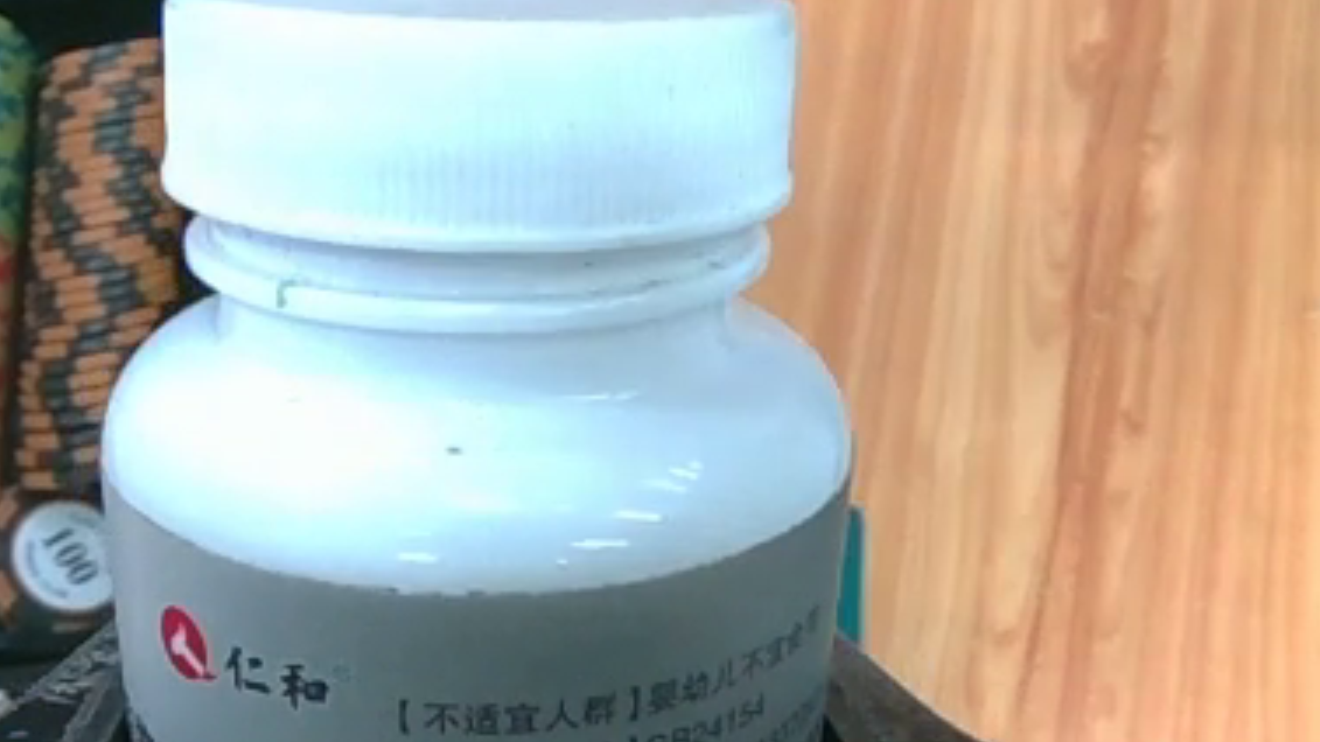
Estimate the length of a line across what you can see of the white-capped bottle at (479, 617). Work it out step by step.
Physical size ≈ 4.4 cm
Edges: (120, 617), (835, 617)
Apparent size = 835 - 120 = 715 px
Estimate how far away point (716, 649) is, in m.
0.086
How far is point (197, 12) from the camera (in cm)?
8.3
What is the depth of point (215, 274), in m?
0.087
